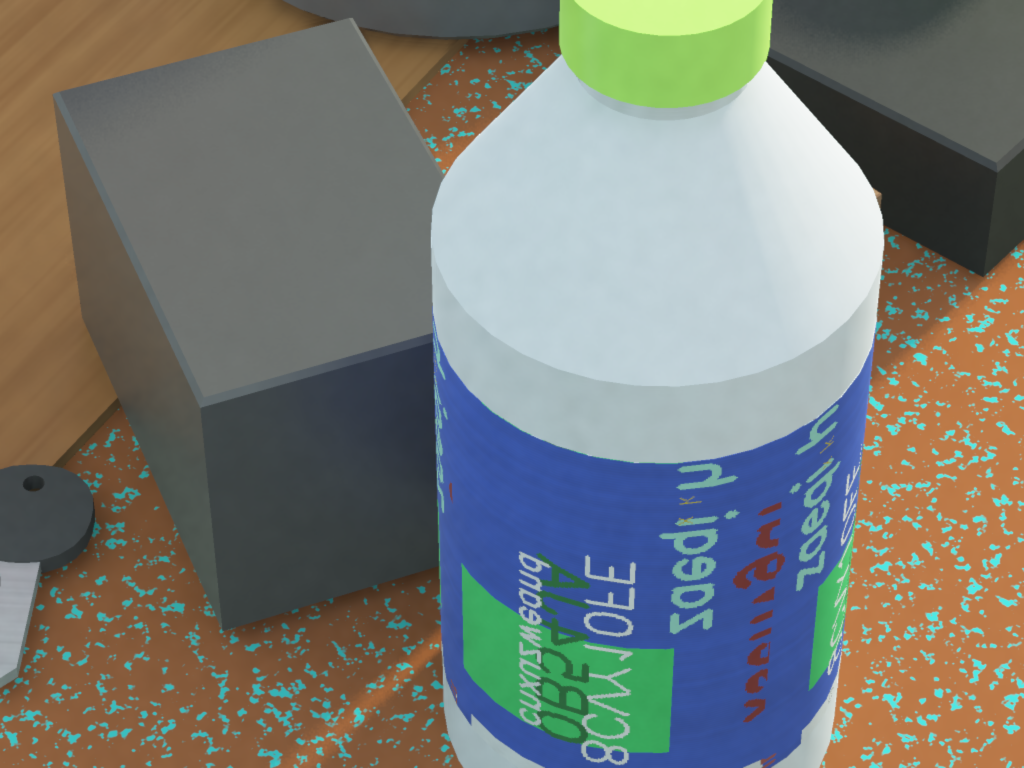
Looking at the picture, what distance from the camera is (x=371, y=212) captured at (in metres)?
0.574

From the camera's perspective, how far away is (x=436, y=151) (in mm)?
678

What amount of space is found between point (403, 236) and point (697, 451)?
0.104m

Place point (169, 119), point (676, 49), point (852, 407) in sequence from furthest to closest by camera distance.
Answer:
1. point (169, 119)
2. point (852, 407)
3. point (676, 49)

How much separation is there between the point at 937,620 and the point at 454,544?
107 mm

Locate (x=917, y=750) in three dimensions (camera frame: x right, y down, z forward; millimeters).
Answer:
(70, 63, 568)

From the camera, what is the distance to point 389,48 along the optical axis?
0.697 meters

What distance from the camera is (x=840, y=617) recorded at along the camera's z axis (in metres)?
0.543

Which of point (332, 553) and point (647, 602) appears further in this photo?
point (332, 553)

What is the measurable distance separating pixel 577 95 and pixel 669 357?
0.040 m

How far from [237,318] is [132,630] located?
0.221ft

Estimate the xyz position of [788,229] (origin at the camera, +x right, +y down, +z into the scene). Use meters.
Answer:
(0.040, -0.022, 0.475)

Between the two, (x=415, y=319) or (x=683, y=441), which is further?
(x=415, y=319)

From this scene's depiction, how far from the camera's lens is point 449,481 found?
20.42 inches

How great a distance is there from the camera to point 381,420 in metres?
0.561

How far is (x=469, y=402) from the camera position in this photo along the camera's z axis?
19.54 inches

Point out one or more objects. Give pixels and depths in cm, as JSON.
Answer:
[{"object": "block", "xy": [266, 308], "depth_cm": 55.7}]

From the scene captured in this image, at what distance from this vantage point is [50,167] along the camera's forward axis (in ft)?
2.201
